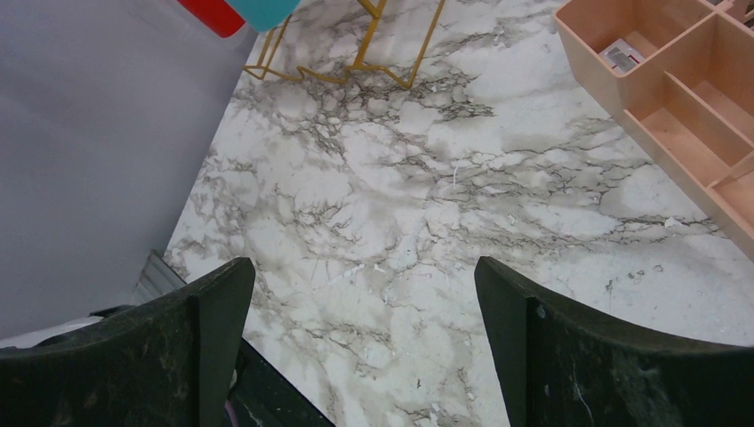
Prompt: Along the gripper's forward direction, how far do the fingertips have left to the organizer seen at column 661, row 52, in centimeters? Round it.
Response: 16

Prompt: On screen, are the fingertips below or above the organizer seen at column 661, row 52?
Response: below

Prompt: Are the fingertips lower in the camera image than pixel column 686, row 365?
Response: no

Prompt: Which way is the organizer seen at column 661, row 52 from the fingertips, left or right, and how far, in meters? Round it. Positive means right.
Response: 0.19

